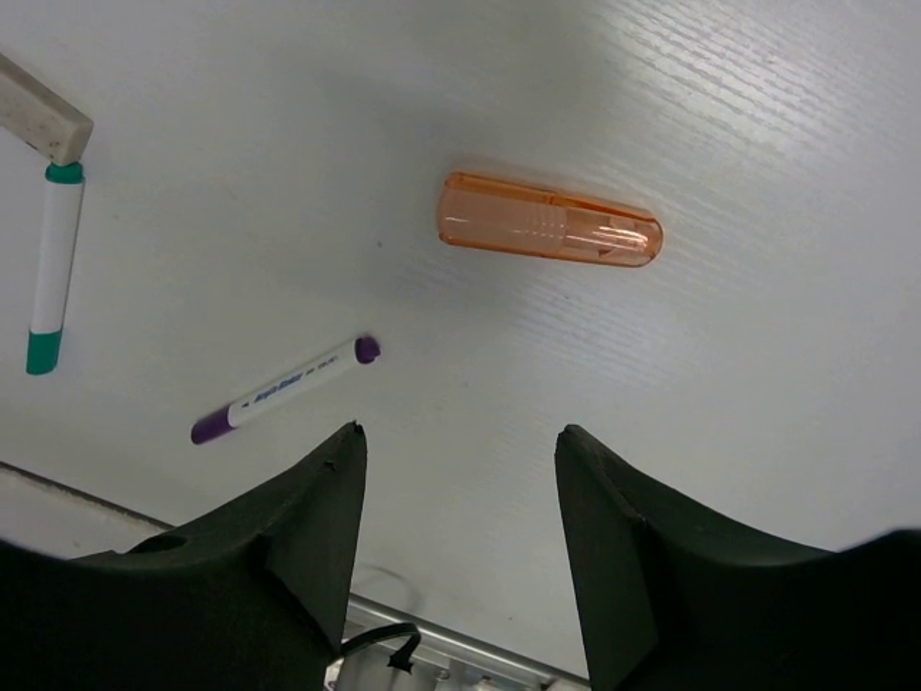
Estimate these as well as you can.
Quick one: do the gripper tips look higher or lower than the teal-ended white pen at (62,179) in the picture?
lower

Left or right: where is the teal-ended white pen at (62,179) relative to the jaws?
left

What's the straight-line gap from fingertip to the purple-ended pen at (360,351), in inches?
4.7 inches

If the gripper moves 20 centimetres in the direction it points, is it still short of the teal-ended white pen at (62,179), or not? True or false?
false

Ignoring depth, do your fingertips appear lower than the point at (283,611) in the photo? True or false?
false

